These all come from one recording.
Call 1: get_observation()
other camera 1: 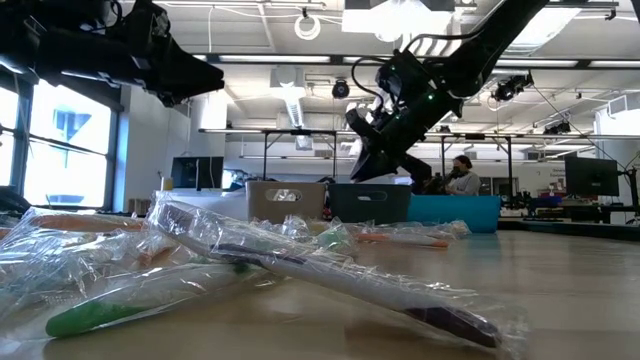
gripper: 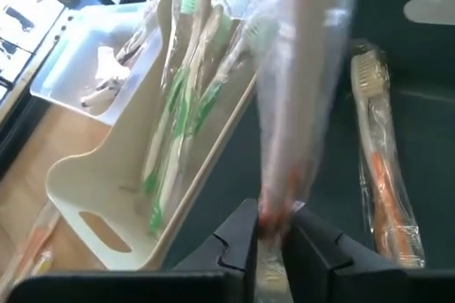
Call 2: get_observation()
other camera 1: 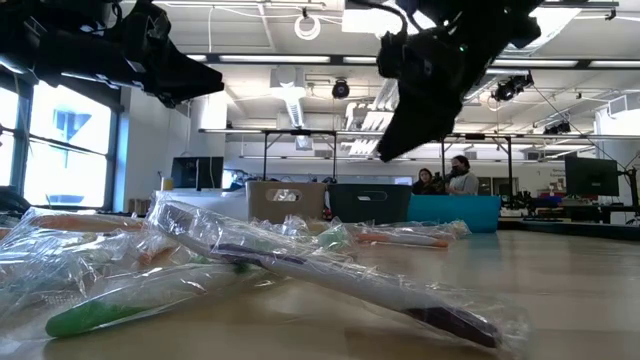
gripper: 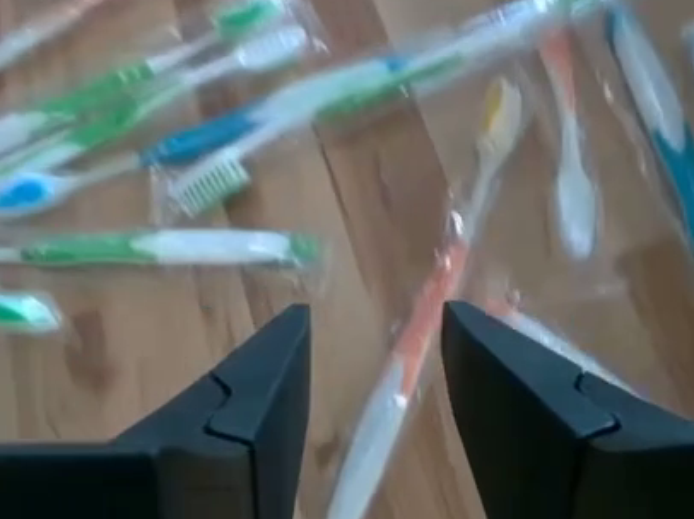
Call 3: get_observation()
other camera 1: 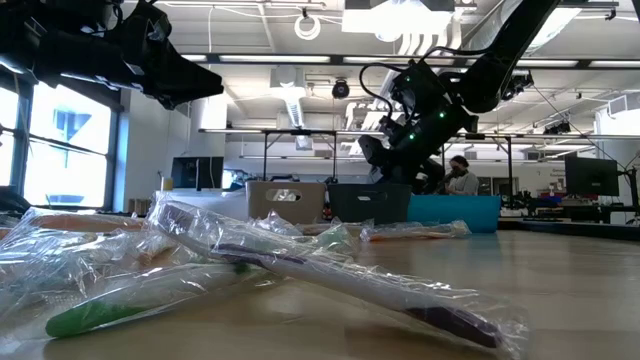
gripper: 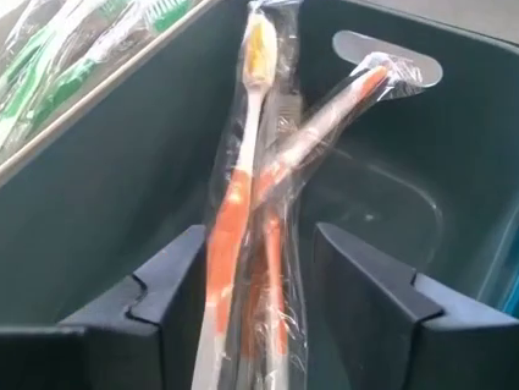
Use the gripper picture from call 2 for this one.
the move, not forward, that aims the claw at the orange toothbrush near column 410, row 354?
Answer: 1.7 cm to the right and 5.4 cm down to line up with the orange toothbrush near column 410, row 354.
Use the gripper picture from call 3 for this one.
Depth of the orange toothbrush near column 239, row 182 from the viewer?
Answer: The depth is 15.5 cm.
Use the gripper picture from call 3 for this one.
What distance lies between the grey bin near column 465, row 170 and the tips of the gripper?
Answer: The fingertips are 10.0 cm from the grey bin near column 465, row 170.
